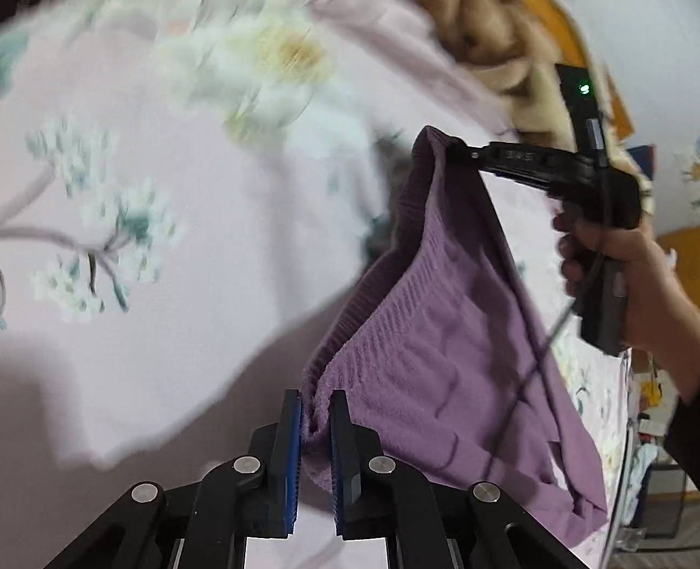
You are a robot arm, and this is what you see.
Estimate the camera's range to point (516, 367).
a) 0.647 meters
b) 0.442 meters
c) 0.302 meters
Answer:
c) 0.302 meters
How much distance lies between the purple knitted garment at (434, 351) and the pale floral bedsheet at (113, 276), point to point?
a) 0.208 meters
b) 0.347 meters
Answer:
a) 0.208 meters
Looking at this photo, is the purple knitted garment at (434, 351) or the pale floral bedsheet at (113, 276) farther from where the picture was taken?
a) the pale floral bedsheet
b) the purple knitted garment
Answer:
b) the purple knitted garment
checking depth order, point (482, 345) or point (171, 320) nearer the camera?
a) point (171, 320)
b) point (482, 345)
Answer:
a) point (171, 320)
